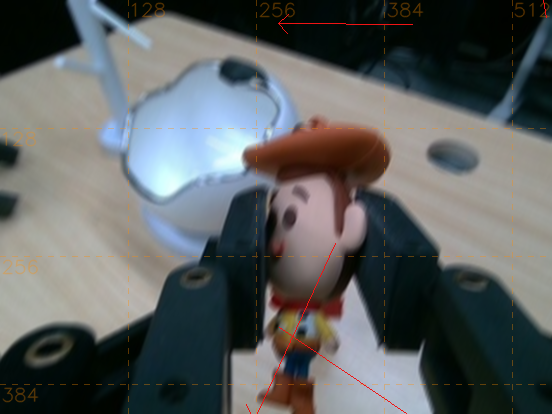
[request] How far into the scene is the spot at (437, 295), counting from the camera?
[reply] 0.068m
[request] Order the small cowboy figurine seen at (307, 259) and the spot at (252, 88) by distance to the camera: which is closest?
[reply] the small cowboy figurine seen at (307, 259)
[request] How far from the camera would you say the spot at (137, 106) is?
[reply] 0.288m
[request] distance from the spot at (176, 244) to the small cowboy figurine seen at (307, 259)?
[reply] 0.218m
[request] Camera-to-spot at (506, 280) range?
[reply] 0.272m
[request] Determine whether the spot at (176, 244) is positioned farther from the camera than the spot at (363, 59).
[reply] no
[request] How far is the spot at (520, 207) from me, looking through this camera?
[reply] 0.319m
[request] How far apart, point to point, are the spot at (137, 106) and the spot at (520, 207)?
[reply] 0.328m
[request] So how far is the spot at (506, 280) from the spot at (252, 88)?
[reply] 0.228m
